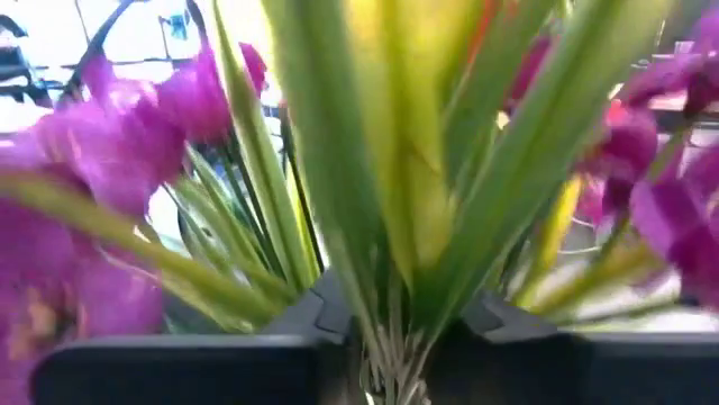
> What depth does the camera see the spot at pixel x=470, y=303 at?
1. 1.6 inches
2. 2.7 inches
3. 0.9 inches
4. 0.5 inches
2. 2.7 inches
> The spot at pixel x=339, y=307 is how far from the spot at pixel x=194, y=356?
1. 0.9 inches
2. 1.4 inches
2. 1.4 inches
> Camera-to-spot at pixel x=584, y=362 range?
1. 1.4 inches
2. 2.5 inches
1. 1.4 inches
> I'd like the distance from the camera to the spot at pixel x=562, y=368.
1. 1.6 inches
2. 1.0 inches
1. 1.6 inches
> Pick the nearer of the spot at pixel x=480, y=331 and the spot at pixel x=194, y=356.
1. the spot at pixel x=194, y=356
2. the spot at pixel x=480, y=331
1. the spot at pixel x=194, y=356
> Straight-line distance, the spot at pixel x=480, y=331 to the spot at pixel x=694, y=370?
1. 0.7 inches
2. 1.1 inches
2. 1.1 inches
> Camera-to-spot at pixel x=339, y=307 range?
1. 1.6 inches
2. 1.0 inches
3. 4.3 inches
4. 2.6 inches
4. 2.6 inches
> Range to the spot at pixel x=694, y=370? In inches, please.
1.4 inches.
